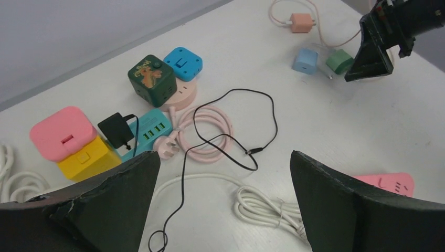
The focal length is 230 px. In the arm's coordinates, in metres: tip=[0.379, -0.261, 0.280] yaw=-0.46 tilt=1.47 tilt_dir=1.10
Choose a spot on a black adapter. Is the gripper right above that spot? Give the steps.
Black adapter: at (116, 130)
Spot straight below the gripper: (214, 227)
Gap right in the image ≈ -0.147 m
Gap up in the image ≈ 0.111 m
Image right, in the arm's axes = (cos(yaw), sin(yaw)) = (cos(-0.46), sin(-0.46)) = (0.896, -0.444)
Image up, in the arm's axes = (-sin(yaw), cos(yaw)) = (0.444, 0.896)
Move = gap right * image right + gap up * image up = -0.147 * (0.896, -0.444) + 0.111 * (0.444, 0.896) = (-0.082, 0.165) m
New position = tip + move = (0.379, -0.261) + (-0.082, 0.165) = (0.297, -0.096) m
Distance to move = sqrt((-0.082)^2 + 0.165^2) = 0.184 m
Lined up (within 0.02 m)? 0.184 >= 0.02, so no
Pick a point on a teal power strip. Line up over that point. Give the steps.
Teal power strip: at (152, 131)
Spot straight below the gripper: (214, 227)
Gap right in the image ≈ -0.107 m
Gap up in the image ≈ 0.135 m
Image right, in the arm's axes = (cos(yaw), sin(yaw)) = (cos(-0.46), sin(-0.46)) = (0.896, -0.444)
Image up, in the arm's axes = (-sin(yaw), cos(yaw)) = (0.444, 0.896)
Move = gap right * image right + gap up * image up = -0.107 * (0.896, -0.444) + 0.135 * (0.444, 0.896) = (-0.036, 0.168) m
New position = tip + move = (0.379, -0.261) + (-0.036, 0.168) = (0.343, -0.093) m
Distance to move = sqrt((-0.036)^2 + 0.168^2) = 0.172 m
Already lined up (within 0.02 m)? 0.172 >= 0.02, so no
